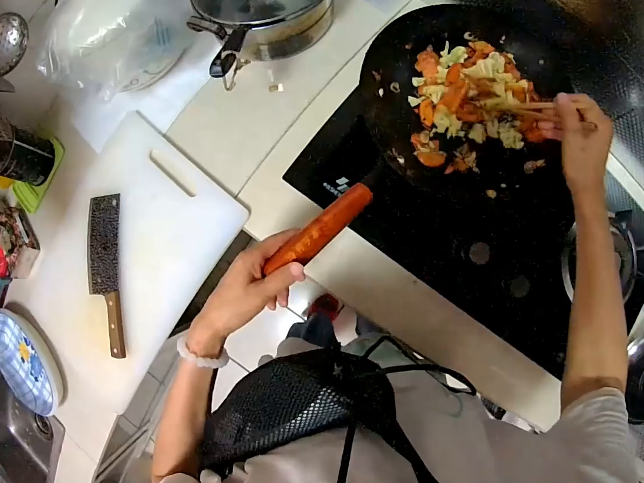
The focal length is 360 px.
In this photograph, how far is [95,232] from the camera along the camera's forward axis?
22.42 inches

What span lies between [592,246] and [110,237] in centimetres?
71.4

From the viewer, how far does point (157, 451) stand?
32.9cm

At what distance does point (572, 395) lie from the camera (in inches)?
11.28

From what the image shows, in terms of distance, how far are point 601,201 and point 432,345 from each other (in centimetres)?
33.6

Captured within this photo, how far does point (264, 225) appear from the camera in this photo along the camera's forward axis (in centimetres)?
57.1

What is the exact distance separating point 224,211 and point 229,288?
247 mm

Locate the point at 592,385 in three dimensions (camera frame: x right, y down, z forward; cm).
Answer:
(27.2, 15.2, 27.0)

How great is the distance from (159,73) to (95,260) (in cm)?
34.7

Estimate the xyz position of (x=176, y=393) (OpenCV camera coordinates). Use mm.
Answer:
(-158, 155, 332)

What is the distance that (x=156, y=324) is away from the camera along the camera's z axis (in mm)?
558

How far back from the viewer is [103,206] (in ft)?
1.89

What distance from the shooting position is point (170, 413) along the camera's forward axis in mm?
330

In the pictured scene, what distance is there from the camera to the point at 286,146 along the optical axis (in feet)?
1.87

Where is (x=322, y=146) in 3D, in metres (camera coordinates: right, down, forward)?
(-0.002, -0.152, 0.566)

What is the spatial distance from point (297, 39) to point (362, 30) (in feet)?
0.43

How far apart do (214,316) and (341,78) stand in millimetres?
437

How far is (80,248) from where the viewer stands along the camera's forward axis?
572 mm
